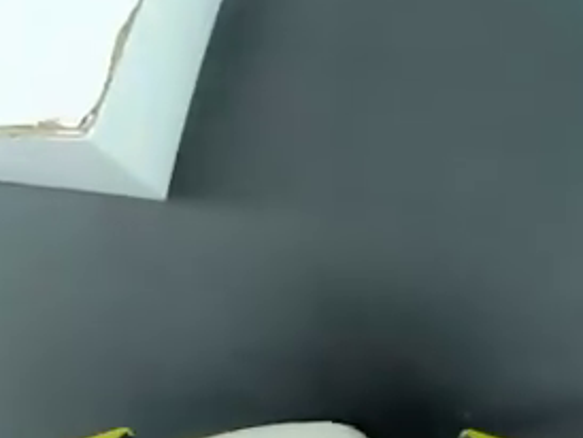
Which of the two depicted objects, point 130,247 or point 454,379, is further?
point 130,247

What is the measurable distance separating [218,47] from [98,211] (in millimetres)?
127

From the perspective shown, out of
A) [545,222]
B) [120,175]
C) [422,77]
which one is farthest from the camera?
[422,77]

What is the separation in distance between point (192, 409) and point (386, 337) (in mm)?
116

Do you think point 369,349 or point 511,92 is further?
point 511,92

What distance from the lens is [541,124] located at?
25.4 cm

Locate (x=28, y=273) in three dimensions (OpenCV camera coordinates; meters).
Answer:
(-0.169, 0.031, 0.253)

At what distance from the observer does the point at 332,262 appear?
24.4 cm

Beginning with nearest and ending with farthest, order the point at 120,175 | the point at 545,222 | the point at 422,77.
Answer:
1. the point at 120,175
2. the point at 545,222
3. the point at 422,77

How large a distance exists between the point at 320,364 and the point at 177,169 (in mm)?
139

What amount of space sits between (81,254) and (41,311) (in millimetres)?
47

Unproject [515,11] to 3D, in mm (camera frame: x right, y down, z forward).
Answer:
(159, -155, 271)

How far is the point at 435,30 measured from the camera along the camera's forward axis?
0.884ft

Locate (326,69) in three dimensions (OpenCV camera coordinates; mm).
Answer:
(21, -93, 267)

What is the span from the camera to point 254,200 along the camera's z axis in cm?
25.3

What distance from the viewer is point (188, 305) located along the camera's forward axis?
0.800 feet

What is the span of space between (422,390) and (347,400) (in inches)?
1.66

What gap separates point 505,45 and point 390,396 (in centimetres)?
23.9

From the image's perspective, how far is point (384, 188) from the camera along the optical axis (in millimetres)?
251

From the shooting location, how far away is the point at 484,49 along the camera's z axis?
0.266 m

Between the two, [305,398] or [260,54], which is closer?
[305,398]

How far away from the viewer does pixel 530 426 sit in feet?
0.720

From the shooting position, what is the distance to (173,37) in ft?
0.709
